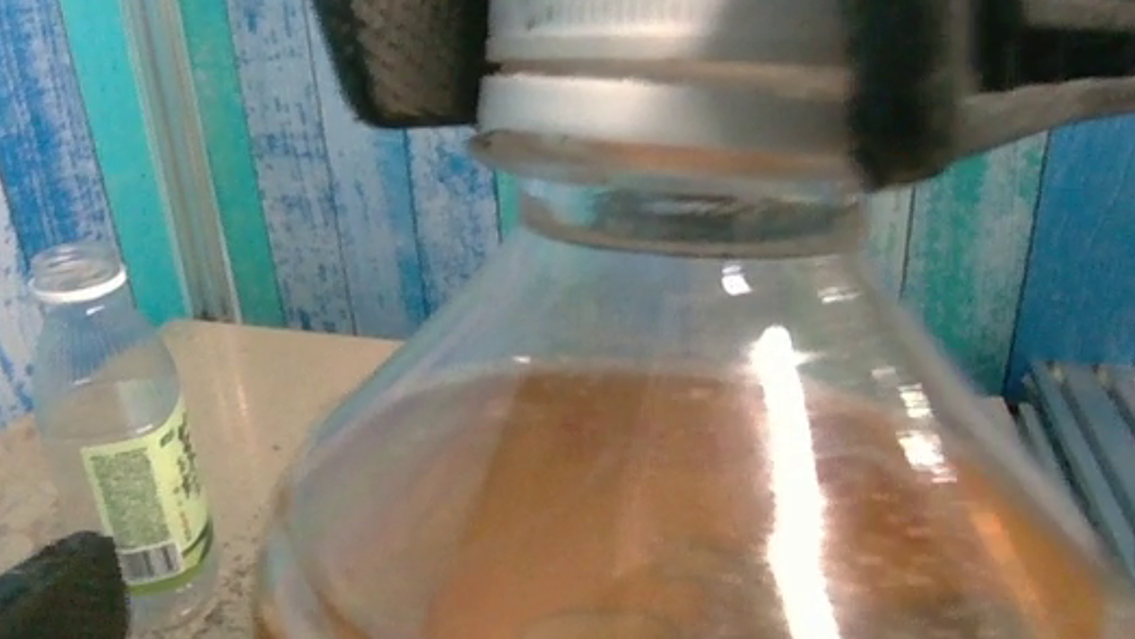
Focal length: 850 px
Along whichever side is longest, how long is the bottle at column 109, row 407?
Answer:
~19.9 cm
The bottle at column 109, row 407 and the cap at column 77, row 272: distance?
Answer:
~6.3 cm
